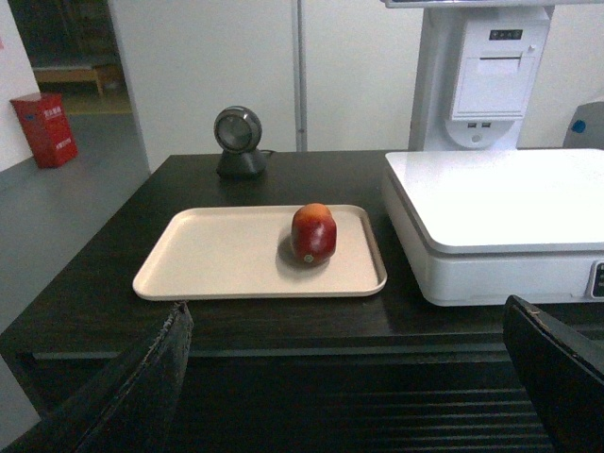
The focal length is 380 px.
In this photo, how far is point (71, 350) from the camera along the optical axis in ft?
1.278

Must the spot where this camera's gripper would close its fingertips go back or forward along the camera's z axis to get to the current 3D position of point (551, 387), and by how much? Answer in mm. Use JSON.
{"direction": "back", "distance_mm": 18}

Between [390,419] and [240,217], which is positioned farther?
[240,217]

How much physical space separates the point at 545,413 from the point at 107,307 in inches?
17.79

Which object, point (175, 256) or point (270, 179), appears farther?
point (270, 179)

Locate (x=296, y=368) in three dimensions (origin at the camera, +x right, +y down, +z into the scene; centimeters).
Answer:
(-1.5, 14.1, 39.6)

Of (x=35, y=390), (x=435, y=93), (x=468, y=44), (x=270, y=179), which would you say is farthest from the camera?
(x=270, y=179)

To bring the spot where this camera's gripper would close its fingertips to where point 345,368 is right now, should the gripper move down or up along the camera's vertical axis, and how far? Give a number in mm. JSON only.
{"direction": "down", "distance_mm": 118}

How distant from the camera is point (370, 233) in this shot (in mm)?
537

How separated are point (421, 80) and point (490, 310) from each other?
1.417 feet

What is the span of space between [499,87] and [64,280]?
68.1cm

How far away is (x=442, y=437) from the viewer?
44.9cm

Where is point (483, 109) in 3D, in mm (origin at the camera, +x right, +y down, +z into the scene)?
(277, -202, 608)

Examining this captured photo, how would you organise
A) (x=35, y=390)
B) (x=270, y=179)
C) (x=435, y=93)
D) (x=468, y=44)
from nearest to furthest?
(x=35, y=390), (x=468, y=44), (x=435, y=93), (x=270, y=179)

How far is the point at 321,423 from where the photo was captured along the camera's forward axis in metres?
0.432

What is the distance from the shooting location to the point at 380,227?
1.856 ft

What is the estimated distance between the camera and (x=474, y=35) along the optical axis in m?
0.552

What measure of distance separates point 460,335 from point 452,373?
0.050m

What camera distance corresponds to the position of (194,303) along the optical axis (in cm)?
43.5

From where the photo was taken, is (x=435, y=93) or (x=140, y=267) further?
(x=435, y=93)

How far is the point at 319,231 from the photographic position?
464 mm

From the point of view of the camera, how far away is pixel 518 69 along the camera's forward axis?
57.7 centimetres

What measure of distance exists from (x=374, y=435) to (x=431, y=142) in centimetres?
48.1

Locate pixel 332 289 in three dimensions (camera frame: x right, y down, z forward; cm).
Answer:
(2.5, 6.4, 44.4)

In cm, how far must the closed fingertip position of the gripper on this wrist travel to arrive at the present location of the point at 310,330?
30.3

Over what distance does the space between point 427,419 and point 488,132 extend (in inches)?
18.81

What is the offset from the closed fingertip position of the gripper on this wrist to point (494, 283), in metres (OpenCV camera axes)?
(0.175, 0.027, 0.277)
